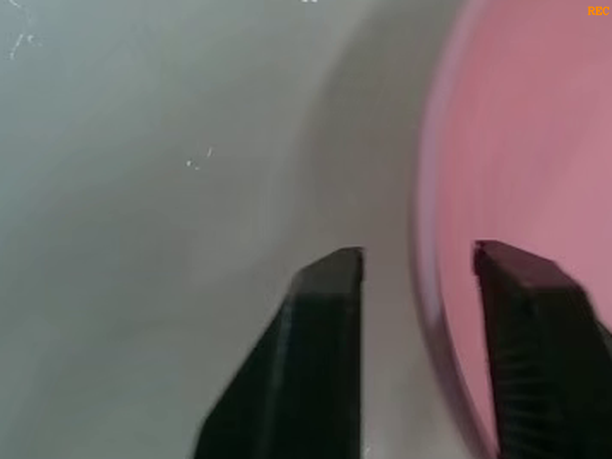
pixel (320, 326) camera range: 7.3 centimetres
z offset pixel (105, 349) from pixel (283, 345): 7.1 centimetres
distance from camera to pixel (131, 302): 14.4 centimetres
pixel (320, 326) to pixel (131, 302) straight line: 8.1 centimetres
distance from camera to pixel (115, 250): 14.7 centimetres
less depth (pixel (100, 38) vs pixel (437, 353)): Pixel (437, 353)
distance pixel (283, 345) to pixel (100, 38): 10.8 centimetres
